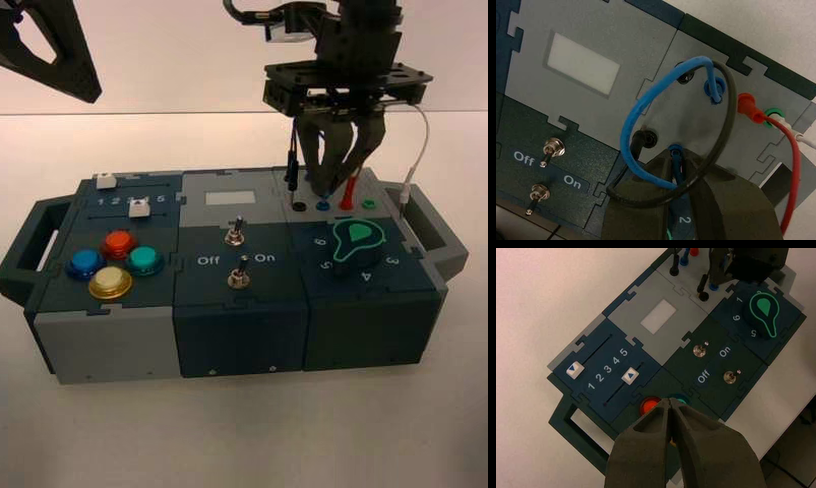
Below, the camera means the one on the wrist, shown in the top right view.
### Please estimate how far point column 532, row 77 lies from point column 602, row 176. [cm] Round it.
about 9 centimetres

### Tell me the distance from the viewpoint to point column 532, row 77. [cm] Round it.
about 16 centimetres

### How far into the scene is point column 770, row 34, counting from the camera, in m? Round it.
about 0.20 metres

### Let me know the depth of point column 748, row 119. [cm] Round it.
about 15 centimetres

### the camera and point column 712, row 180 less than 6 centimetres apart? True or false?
false

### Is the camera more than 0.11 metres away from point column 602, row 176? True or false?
true

